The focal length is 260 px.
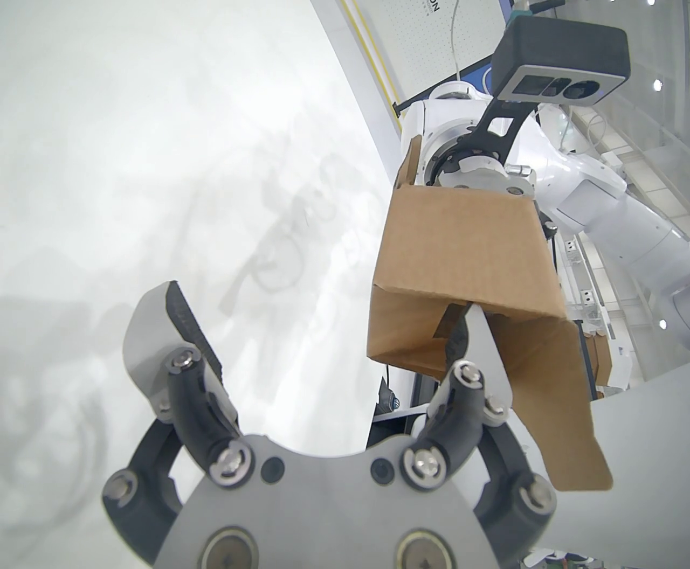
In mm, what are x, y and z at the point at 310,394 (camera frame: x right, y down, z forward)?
(-24, 126, 310)

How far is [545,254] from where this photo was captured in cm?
11.8

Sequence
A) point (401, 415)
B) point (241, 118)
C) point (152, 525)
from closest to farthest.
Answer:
point (152, 525), point (241, 118), point (401, 415)

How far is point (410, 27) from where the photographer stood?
6.836 ft

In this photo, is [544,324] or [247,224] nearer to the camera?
[544,324]

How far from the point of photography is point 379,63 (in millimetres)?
2373

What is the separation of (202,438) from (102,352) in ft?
0.477

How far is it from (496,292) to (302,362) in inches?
9.35

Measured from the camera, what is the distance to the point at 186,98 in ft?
0.738

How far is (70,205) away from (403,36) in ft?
10.081

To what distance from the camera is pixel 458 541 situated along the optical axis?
0.046 meters

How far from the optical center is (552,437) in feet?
0.368

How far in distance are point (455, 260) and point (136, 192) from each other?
22.1cm

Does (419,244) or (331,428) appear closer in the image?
(419,244)

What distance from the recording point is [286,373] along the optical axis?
0.928ft

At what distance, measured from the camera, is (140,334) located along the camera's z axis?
8.0 cm

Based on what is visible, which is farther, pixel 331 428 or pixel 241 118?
pixel 331 428

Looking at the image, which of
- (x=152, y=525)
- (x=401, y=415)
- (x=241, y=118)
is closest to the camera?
(x=152, y=525)

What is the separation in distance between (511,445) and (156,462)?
0.104 m

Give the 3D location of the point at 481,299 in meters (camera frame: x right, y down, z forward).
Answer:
(0.064, 0.004, 0.108)

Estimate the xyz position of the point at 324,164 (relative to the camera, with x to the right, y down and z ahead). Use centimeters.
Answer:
(-0.8, -19.4, 39.6)

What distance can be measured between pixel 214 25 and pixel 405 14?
2.817m

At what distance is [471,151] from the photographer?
8.64 inches
